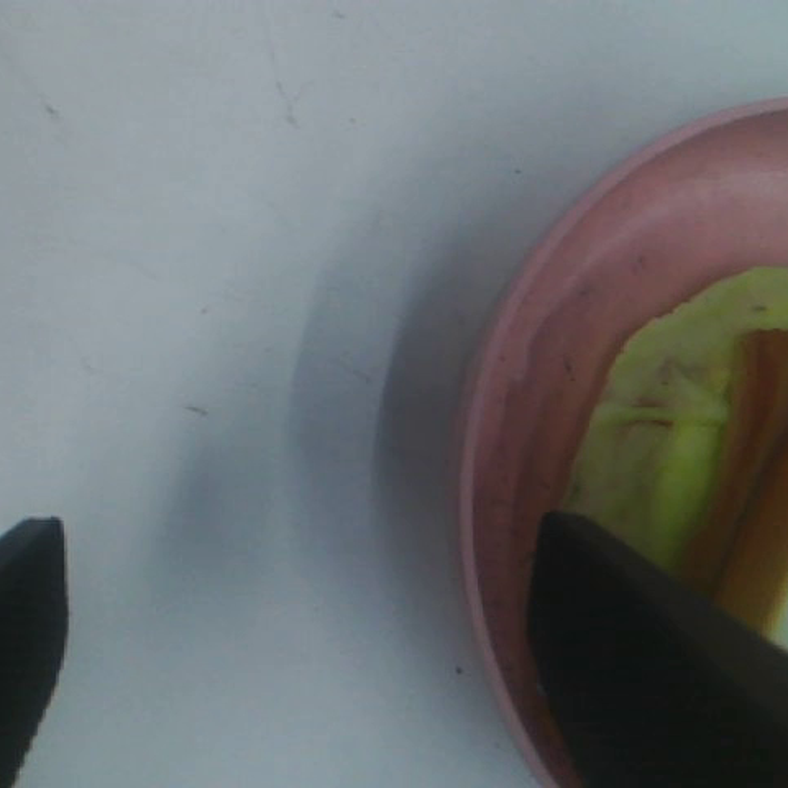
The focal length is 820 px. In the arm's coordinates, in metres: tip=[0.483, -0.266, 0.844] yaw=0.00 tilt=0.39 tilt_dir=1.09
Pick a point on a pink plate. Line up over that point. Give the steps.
Pink plate: at (721, 197)
Where the gripper would land: (224, 474)
Error right in the image ≈ 0.133 m
Error up in the image ≈ 0.074 m
Image right, in the arm's axes = (cos(yaw), sin(yaw)) = (cos(0.00), sin(0.00)) = (1.000, 0.000)
Image up, in the arm's axes = (-sin(yaw), cos(yaw)) = (0.000, 1.000)
Move = error right * image right + error up * image up = 0.133 * (1.000, 0.000) + 0.074 * (0.000, 1.000) = (0.133, 0.074) m
Target = tip + move = (0.483, -0.266) + (0.133, 0.074) = (0.616, -0.192) m
Length of the move = sqrt(0.133^2 + 0.074^2) = 0.152 m
Lined up before moving (within 0.02 m)? 0.152 >= 0.02, so no
